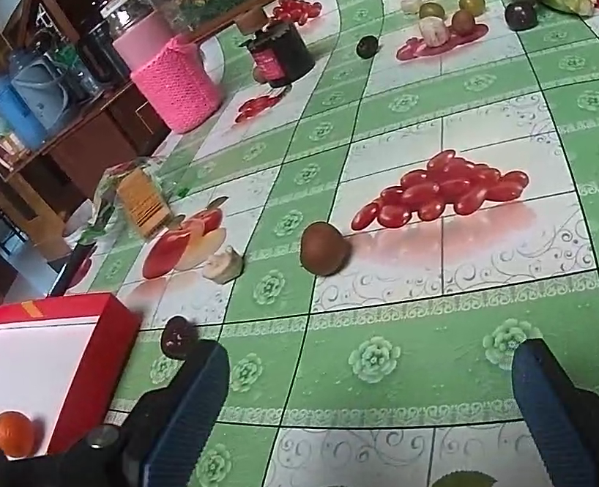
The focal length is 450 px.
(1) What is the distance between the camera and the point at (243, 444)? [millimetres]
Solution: 184
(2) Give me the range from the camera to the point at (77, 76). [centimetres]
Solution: 146.3
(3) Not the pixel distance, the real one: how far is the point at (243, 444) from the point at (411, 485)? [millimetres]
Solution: 80
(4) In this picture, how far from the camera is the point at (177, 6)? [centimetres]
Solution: 132.1
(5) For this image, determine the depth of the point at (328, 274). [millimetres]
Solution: 229
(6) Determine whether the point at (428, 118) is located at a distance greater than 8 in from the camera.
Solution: yes
